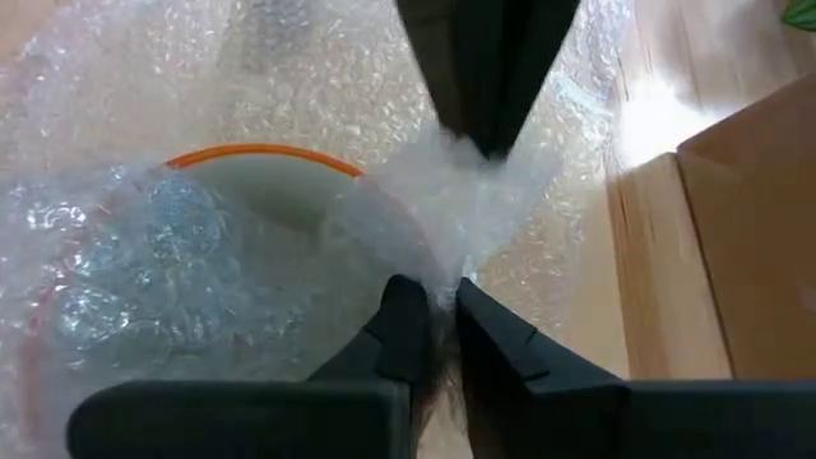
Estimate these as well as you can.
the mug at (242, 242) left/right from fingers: left 2.8 inches
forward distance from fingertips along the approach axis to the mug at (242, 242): 1.7 inches
